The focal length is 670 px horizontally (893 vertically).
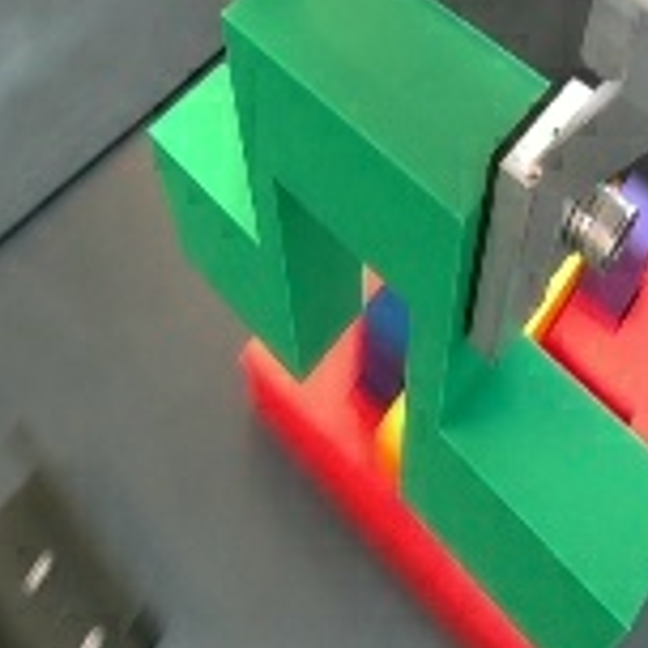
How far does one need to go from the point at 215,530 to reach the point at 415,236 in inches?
12.82

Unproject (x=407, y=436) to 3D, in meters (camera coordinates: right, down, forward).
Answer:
(0.021, 0.022, 0.168)

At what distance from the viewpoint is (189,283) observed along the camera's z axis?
0.500 meters

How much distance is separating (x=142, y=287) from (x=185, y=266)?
0.033 m

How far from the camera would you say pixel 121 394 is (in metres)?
0.461

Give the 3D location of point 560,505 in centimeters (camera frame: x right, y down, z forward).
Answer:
(5.3, 3.0, 14.5)

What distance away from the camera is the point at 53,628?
38.9 centimetres

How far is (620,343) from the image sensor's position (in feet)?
1.336

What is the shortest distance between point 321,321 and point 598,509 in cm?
9.2

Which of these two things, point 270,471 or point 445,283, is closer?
point 445,283

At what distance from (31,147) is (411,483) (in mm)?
451

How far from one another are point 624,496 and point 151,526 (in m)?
0.334

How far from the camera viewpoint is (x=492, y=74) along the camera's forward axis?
125 mm

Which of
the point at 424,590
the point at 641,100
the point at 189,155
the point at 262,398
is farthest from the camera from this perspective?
the point at 262,398

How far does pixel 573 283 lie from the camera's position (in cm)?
40.7

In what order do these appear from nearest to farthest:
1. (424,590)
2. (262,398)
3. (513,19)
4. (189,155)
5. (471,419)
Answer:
(471,419), (189,155), (424,590), (262,398), (513,19)

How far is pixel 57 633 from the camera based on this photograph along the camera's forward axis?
15.26 inches

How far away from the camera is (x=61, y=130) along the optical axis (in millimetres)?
538

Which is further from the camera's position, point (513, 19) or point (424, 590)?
point (513, 19)

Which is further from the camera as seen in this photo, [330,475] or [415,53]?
[330,475]

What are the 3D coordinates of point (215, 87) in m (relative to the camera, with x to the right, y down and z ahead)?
(-0.034, -0.056, 0.211)

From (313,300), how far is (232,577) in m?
0.250

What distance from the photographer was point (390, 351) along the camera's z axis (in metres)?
0.354
